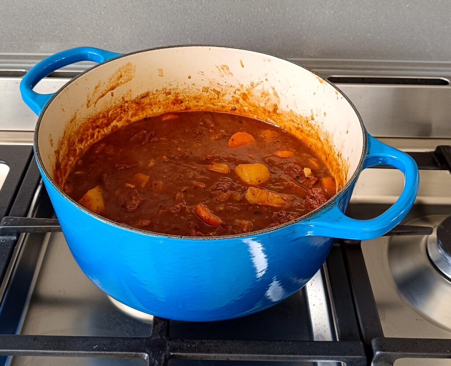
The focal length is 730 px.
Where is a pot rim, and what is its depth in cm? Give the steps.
Location: (197, 238)
Edge pixels: (35, 150), (362, 161)
Size in the image = sqrt((362 - 35)^2 + (161 - 150)^2) = 327 px
Actual size: about 23.7 cm
Depth = focal length * actual size / size in the image = 730 * 23.7 / 327 = 52.9 cm
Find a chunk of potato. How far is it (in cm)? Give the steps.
Location: (267, 197)
Edge pixels: (244, 194), (292, 200)
Size in the image = sqrt((292 - 244)^2 + (200 - 194)^2) = 48 px
Actual size: about 4.3 cm
Depth = focal length * actual size / size in the image = 730 * 4.3 / 48 = 65.4 cm
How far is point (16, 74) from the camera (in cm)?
77.7
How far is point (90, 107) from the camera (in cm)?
69.9
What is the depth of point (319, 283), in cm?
65.2
